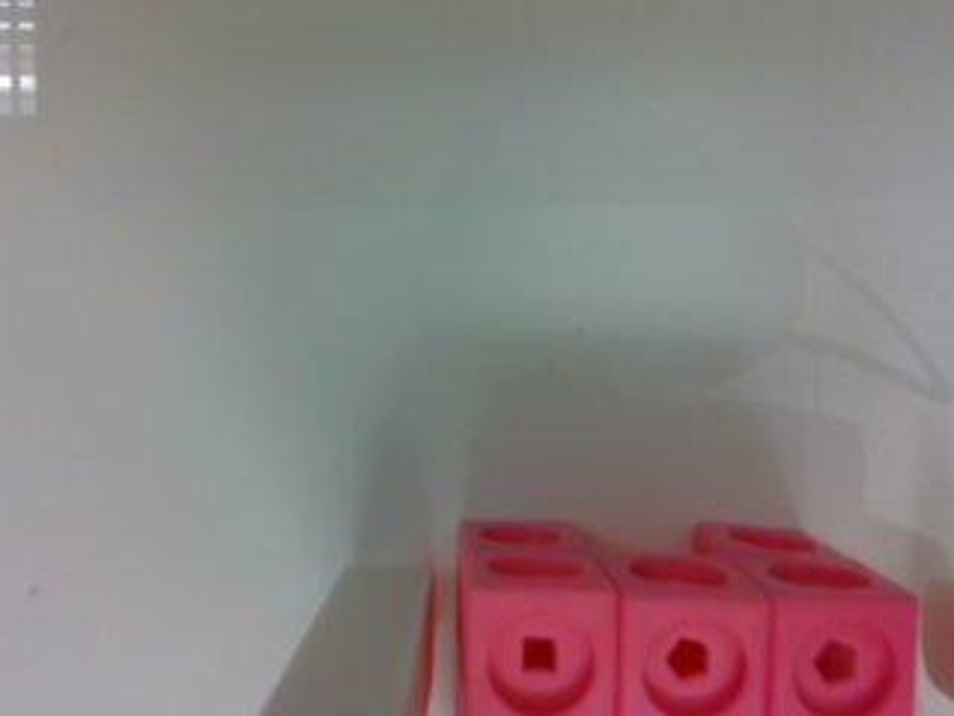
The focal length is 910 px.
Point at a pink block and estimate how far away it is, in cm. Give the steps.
Location: (693, 619)
Edge pixels: (621, 633), (767, 633)
Apparent size = 767 - 621 = 146 px
Physical size ≈ 1.8 cm
Distance from the camera = focal length * physical size / apparent size = 910 * 1.8 / 146 = 11.2 cm
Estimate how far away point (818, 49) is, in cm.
15.2
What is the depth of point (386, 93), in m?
0.149
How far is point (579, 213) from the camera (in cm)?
15.1
